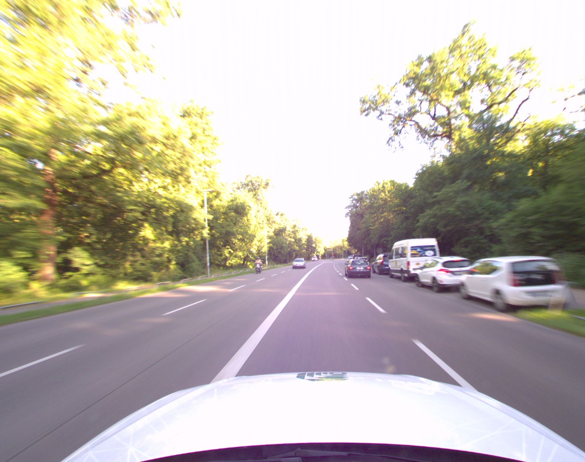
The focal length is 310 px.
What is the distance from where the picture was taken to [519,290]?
7.44 meters

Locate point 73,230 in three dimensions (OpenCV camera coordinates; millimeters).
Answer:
(-14487, 48, 22042)

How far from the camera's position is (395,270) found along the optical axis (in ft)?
66.1

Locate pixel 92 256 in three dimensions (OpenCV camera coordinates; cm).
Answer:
(-1323, 179, 2172)

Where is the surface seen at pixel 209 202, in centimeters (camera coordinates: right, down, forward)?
(-859, -282, 3385)

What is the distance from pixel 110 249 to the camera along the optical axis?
22.6 m

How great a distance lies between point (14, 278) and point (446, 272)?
17.4m

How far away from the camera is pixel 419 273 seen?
48.2ft

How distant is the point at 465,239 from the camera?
62.7 feet

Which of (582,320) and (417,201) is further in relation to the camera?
(417,201)

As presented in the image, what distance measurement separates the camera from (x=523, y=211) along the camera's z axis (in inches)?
559

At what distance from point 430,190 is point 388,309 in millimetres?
17972

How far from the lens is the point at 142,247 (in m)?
22.1

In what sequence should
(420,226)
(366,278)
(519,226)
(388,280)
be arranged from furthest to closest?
(420,226), (366,278), (388,280), (519,226)

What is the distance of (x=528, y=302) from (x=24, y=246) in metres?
20.4

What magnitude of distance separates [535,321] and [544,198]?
31.6 ft

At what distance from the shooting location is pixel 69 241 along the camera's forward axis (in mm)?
23116

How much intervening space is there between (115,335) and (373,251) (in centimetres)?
6208

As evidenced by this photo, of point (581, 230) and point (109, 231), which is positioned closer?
point (581, 230)

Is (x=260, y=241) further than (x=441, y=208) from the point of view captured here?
Yes

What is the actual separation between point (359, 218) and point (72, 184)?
54.8m

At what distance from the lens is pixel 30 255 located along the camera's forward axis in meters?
14.8

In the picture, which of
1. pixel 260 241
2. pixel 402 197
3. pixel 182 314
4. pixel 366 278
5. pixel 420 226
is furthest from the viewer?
pixel 260 241
